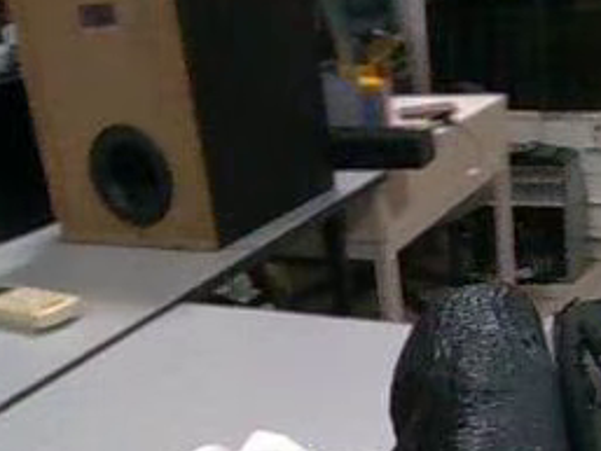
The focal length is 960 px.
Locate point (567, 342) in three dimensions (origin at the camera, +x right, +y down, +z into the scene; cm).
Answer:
(2.3, 1.0, 8.0)

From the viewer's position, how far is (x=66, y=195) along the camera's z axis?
44.56 inches

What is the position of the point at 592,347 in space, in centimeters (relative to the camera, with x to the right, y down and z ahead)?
(2.5, 1.0, 7.7)

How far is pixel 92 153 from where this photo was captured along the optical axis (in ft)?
3.58

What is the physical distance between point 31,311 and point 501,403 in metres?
0.88

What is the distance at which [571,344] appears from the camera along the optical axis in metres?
0.08

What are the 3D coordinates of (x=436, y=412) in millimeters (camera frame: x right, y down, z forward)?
(10, 14, 70)

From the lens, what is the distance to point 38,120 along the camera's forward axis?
110.9cm

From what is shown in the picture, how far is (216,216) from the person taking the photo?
3.393 ft

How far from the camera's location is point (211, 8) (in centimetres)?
101.3

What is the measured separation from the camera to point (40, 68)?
108.4cm

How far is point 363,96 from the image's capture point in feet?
4.51

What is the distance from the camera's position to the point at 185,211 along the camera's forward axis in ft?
3.44
